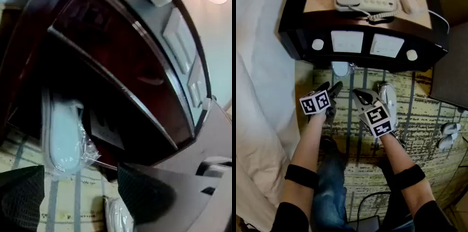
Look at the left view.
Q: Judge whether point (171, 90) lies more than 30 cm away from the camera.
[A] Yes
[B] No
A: B
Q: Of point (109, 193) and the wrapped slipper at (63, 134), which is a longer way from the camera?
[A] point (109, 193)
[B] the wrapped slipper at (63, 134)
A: A
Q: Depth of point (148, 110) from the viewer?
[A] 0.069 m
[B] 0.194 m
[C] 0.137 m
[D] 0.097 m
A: B
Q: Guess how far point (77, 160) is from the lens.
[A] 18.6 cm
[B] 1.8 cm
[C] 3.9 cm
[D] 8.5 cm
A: A
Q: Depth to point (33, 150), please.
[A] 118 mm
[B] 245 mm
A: B
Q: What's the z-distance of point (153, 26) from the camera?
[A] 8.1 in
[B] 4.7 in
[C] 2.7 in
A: B
